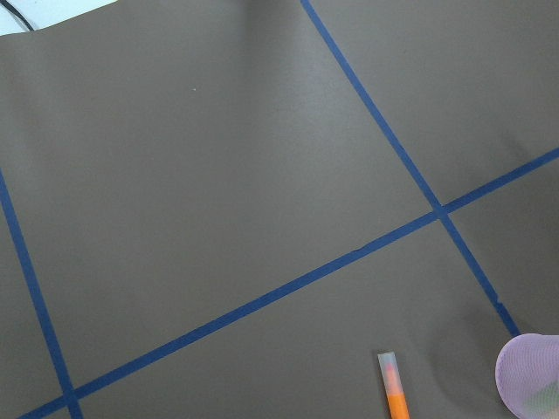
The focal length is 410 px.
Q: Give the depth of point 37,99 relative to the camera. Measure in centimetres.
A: The z-distance from the camera to point 37,99 is 45.1 centimetres.
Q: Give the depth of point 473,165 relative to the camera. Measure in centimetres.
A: The z-distance from the camera to point 473,165 is 44.2 centimetres.
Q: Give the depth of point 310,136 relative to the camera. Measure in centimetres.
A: The z-distance from the camera to point 310,136 is 44.7 centimetres.
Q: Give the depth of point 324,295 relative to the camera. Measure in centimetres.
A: The z-distance from the camera to point 324,295 is 40.0 centimetres.
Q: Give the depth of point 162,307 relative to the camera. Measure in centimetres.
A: The z-distance from the camera to point 162,307 is 39.4 centimetres.
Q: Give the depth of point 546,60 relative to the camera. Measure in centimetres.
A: The z-distance from the camera to point 546,60 is 48.1 centimetres.
